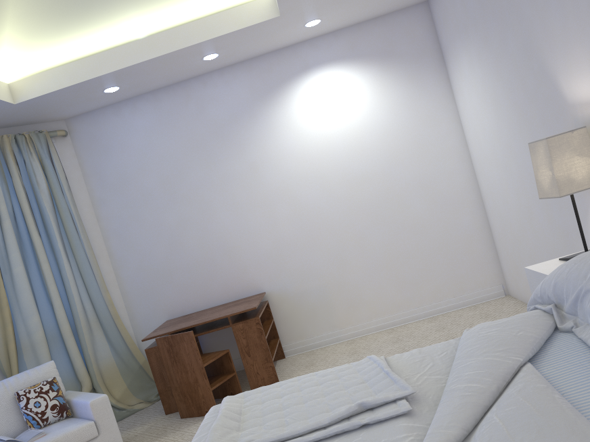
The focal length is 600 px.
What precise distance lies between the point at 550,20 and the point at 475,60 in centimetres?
127

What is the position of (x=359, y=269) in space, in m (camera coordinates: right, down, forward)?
(0.55, 0.41, 5.07)

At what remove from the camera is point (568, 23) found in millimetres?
2762

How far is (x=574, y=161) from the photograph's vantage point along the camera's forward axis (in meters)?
2.70

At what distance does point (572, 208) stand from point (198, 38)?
105 inches

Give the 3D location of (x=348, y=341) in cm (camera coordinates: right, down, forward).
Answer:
(45, 102, 503)

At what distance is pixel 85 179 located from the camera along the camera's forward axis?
16.9 ft

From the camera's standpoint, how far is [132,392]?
4.92 meters

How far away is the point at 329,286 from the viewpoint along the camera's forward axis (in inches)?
200

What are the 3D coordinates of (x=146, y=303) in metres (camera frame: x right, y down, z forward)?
(-1.29, 0.72, 5.16)

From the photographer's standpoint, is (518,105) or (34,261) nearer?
(518,105)

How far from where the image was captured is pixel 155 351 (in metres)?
4.40

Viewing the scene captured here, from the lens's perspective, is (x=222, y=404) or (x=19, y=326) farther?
(x=19, y=326)

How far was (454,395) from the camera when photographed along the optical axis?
5.54 feet

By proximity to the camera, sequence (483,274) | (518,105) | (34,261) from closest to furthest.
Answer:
1. (518,105)
2. (34,261)
3. (483,274)

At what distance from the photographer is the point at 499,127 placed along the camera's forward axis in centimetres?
408

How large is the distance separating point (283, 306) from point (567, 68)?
2987mm

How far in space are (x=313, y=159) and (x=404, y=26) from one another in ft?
4.26

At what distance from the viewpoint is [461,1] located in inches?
163

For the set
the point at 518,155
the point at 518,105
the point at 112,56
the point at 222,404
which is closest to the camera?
the point at 222,404

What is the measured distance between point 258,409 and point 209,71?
11.6ft

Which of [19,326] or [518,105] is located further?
[19,326]

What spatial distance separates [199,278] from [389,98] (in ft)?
7.22
